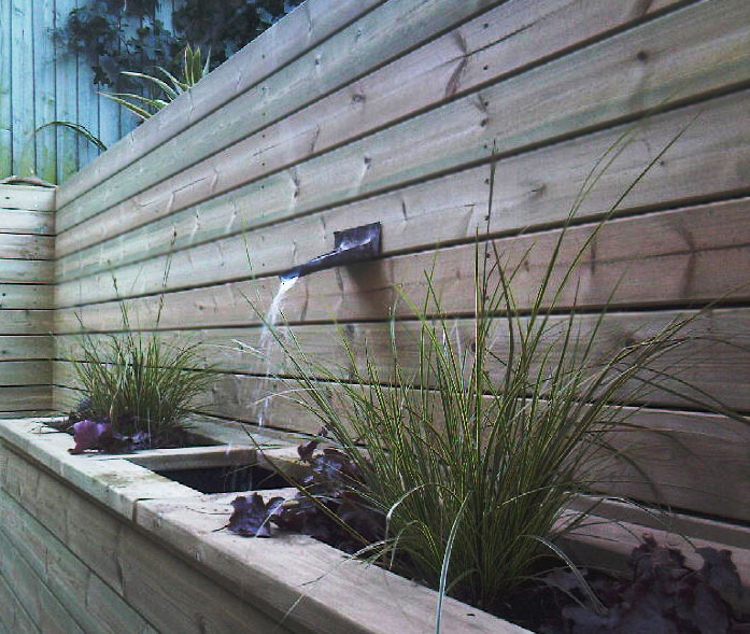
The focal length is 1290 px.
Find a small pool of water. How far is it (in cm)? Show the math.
Location: (226, 478)
Endpoints: (156, 472), (288, 483)
Span in the image = √((288 - 156)² + (483 - 472)²) = 132 px
True span ≈ 27.6 cm
Distance from the camera = focal length × true span / span in the image = 1290 × 27.6 / 132 = 269.7 cm
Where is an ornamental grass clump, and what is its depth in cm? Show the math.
Location: (486, 417)
Endpoints: (362, 554), (667, 145)
Span in the image = √((667 - 362)² + (554 - 145)²) = 510 px
True span ≈ 72.3 cm
Distance from the camera = focal length × true span / span in the image = 1290 × 72.3 / 510 = 182.9 cm
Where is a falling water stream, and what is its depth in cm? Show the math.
Location: (269, 346)
Endpoints: (258, 423), (282, 279)
Span in the image = √((282 - 258)² + (423 - 279)²) = 146 px
True span ≈ 31.4 cm
Distance from the camera = focal length × true span / span in the image = 1290 × 31.4 / 146 = 277.4 cm
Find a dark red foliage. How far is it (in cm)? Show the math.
Location: (327, 503)
Endpoints: (238, 497), (384, 521)
Span in the image = √((384 - 238)² + (521 - 497)²) = 148 px
True span ≈ 22.7 cm
Distance from the camera = focal length × true span / span in the image = 1290 × 22.7 / 148 = 197.9 cm
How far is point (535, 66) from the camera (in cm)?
211.0
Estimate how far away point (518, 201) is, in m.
2.129
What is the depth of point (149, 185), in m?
3.557
